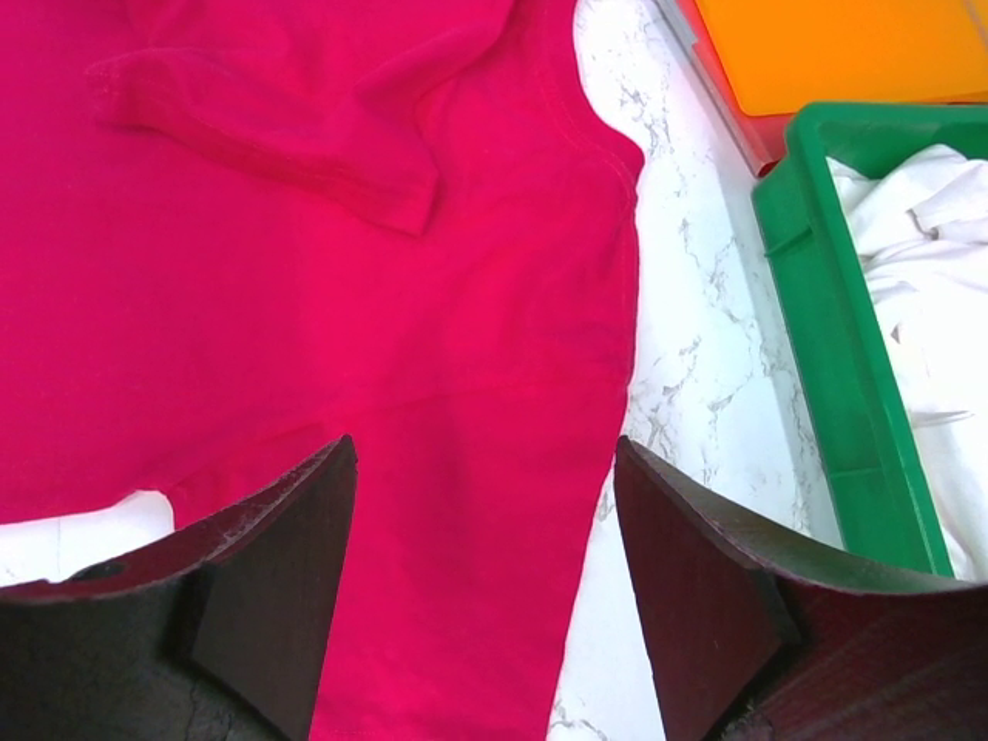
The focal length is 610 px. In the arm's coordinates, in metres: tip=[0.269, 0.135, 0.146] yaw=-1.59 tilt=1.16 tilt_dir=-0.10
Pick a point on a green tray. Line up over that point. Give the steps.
Green tray: at (834, 355)
Spot straight below the gripper: (433, 499)
Gap right in the image ≈ 0.197 m
Gap up in the image ≈ 0.070 m
Image right, in the arm's axes = (cos(yaw), sin(yaw)) = (cos(-1.59), sin(-1.59)) = (-0.019, -1.000)
Image up, in the arm's axes = (-sin(yaw), cos(yaw)) = (1.000, -0.019)
Move = gap right × image right + gap up × image up = 0.197 × (-0.019, -1.000) + 0.070 × (1.000, -0.019) = (0.066, -0.198) m
Goal = tip + move = (0.269, 0.135) + (0.066, -0.198) = (0.335, -0.063) m
Distance to move = √(0.066² + (-0.198)²) = 0.209 m
Lined up to begin with (within 0.02 m)? 0.209 ≥ 0.02, so no
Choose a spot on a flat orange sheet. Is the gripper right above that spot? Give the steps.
Flat orange sheet: at (849, 47)
Spot straight below the gripper: (433, 499)
Gap right in the image ≈ 0.260 m
Gap up in the image ≈ 0.285 m
Image right, in the arm's axes = (cos(yaw), sin(yaw)) = (cos(-1.59), sin(-1.59)) = (-0.019, -1.000)
Image up, in the arm's axes = (-sin(yaw), cos(yaw)) = (1.000, -0.019)
Move = gap right × image right + gap up × image up = 0.260 × (-0.019, -1.000) + 0.285 × (1.000, -0.019) = (0.280, -0.265) m
Goal = tip + move = (0.269, 0.135) + (0.280, -0.265) = (0.549, -0.130) m
Distance to move = √(0.280² + (-0.265)²) = 0.386 m
Lined up (within 0.02 m)? 0.386 ≥ 0.02, so no
